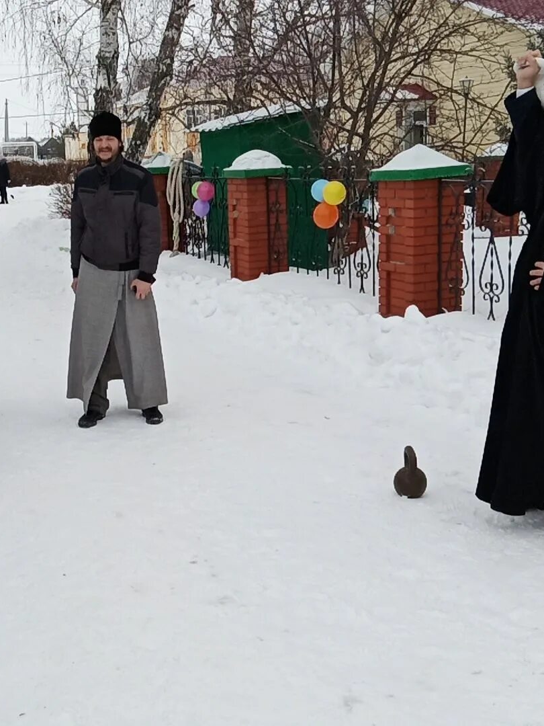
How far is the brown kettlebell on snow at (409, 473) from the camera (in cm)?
419.5
